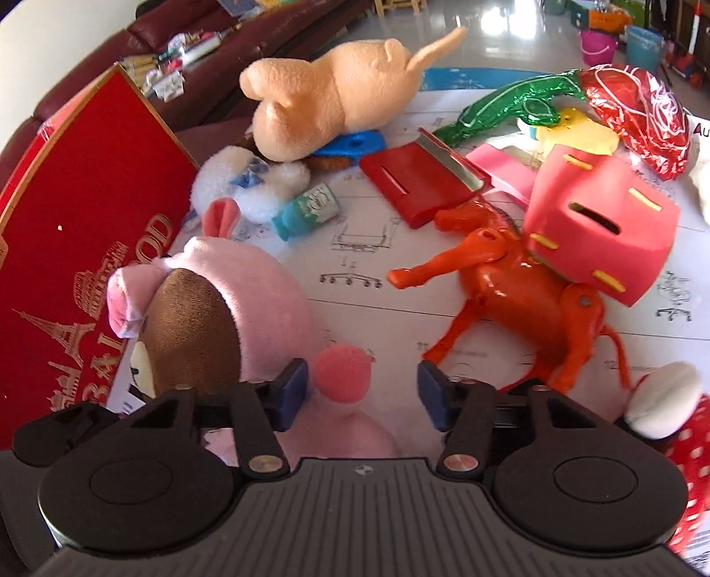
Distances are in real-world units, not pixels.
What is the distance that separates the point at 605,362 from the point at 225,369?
0.724ft

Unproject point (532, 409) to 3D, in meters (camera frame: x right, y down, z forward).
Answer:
(0.042, 0.031, 0.073)

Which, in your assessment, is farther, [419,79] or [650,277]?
[419,79]

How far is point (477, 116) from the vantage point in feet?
0.929

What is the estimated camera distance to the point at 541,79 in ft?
0.804

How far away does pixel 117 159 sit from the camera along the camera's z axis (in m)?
0.247

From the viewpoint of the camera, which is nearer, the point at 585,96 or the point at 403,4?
the point at 585,96

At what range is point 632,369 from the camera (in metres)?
0.165

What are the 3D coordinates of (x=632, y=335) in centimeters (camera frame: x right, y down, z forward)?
(18.6, 3.3, 17.6)

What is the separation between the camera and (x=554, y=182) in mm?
166

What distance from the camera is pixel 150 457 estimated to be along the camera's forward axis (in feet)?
0.165

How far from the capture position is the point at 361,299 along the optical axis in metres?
0.249

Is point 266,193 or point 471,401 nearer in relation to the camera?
point 471,401

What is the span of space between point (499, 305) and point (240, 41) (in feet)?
5.320

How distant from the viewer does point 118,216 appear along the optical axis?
0.265m

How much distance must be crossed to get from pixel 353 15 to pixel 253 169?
2.154 metres

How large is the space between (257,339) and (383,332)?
0.125 metres

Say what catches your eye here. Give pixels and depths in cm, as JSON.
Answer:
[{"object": "orange toy horse", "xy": [510, 293], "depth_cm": 16.9}, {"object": "bear", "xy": [213, 320], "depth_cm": 11.9}, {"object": "white plush", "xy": [249, 182], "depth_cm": 28.9}, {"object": "tan plush", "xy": [329, 93], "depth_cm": 25.3}, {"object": "pink box", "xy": [599, 222], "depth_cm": 14.0}, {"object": "red case", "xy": [417, 182], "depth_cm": 27.7}]
